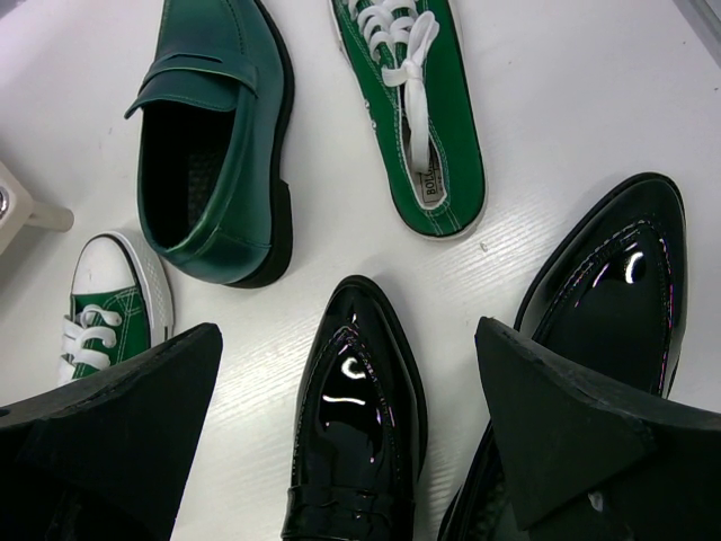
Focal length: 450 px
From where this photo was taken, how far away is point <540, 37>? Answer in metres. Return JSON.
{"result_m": 0.337}
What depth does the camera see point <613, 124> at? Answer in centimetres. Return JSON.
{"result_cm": 31.8}
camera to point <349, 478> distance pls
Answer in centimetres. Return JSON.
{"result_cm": 27.3}
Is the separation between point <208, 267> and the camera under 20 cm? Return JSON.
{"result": false}
